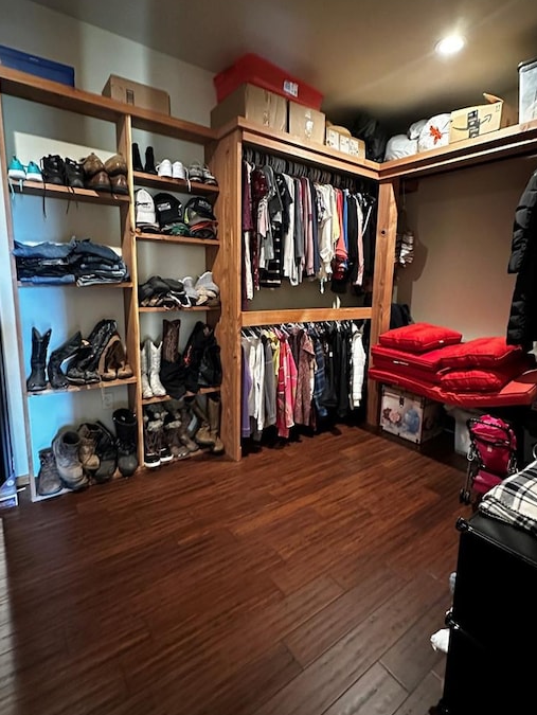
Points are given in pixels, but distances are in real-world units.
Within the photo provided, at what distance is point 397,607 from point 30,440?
6.59ft

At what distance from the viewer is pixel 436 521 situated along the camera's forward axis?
198cm

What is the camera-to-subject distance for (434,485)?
230 cm

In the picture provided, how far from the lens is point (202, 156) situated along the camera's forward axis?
2.55m

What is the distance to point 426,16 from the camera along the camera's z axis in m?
1.76

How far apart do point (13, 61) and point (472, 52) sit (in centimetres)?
251

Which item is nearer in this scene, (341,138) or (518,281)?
(518,281)

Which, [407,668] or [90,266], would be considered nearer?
[407,668]

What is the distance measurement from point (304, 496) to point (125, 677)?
1.18 m

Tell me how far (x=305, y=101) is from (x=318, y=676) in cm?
312

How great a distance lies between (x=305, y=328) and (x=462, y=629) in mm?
2073

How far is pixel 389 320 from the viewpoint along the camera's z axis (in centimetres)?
308

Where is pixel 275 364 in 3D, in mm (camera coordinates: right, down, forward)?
(63, 41, 2656)

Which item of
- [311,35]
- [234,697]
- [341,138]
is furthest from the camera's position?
[341,138]

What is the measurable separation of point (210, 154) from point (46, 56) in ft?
3.31

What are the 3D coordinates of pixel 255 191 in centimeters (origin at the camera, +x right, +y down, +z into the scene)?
(-8, -111, 235)

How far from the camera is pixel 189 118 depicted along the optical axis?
96.8 inches

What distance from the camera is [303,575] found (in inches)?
65.4

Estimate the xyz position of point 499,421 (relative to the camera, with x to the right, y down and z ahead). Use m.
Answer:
(1.37, 0.37, 2.10)

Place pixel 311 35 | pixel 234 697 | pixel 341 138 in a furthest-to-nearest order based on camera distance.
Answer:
pixel 341 138 → pixel 311 35 → pixel 234 697

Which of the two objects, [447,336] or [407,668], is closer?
[407,668]

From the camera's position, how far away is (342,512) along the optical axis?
6.79 feet

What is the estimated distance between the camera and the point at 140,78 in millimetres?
2281
